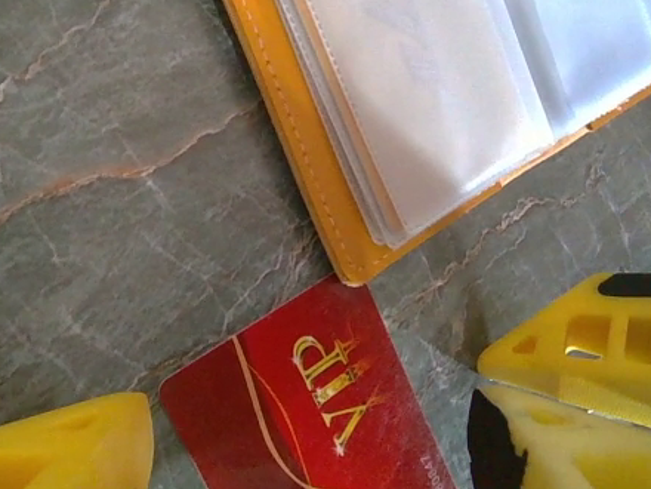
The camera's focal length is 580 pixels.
What's the spatial distance between the point at (129, 225) and the point at (156, 52), in mm? 36
230 mm: is the point at (129, 225) farther than that from the camera? no
How far from the camera would you say the point at (156, 52) is, in mm? 115
